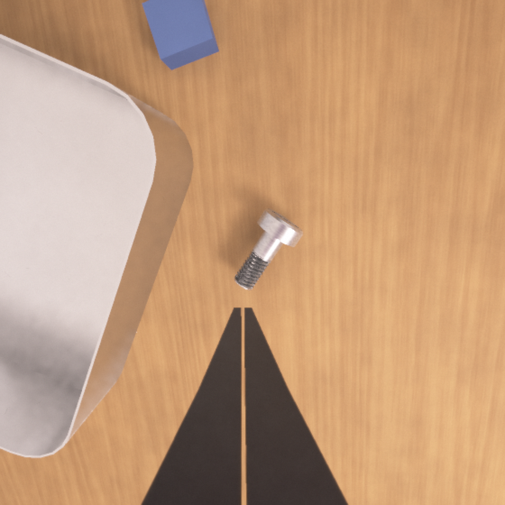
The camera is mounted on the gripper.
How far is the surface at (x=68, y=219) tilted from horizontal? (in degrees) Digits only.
0

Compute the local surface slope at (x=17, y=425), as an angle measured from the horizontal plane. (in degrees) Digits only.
90

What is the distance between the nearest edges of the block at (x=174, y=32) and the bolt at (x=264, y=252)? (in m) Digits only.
0.105

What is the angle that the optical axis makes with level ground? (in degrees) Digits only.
75

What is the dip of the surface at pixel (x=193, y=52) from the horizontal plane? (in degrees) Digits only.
90

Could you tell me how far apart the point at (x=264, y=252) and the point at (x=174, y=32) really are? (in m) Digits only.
0.143

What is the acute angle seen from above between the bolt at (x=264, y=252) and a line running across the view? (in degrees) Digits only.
58

